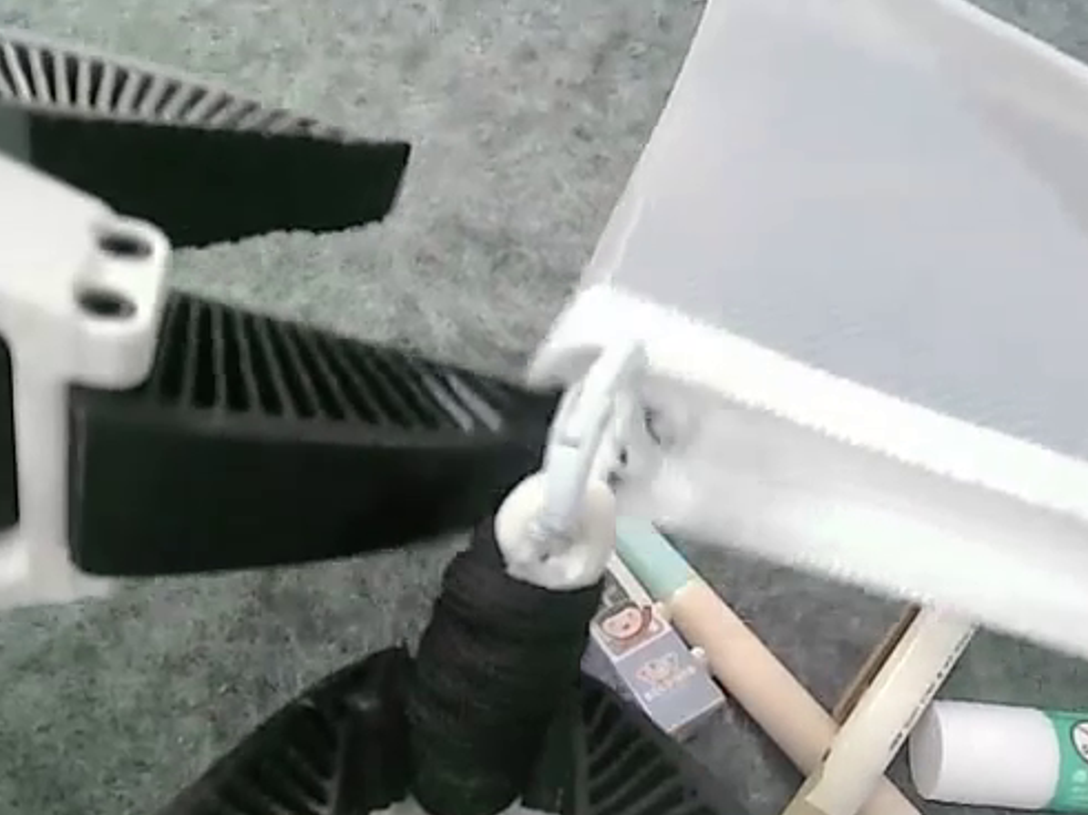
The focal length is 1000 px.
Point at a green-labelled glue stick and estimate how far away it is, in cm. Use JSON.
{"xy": [1064, 765], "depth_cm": 18.9}
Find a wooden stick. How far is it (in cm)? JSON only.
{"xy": [885, 727], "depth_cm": 19.1}
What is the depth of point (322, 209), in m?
0.171
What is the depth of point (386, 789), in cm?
12.0
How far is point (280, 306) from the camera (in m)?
0.254
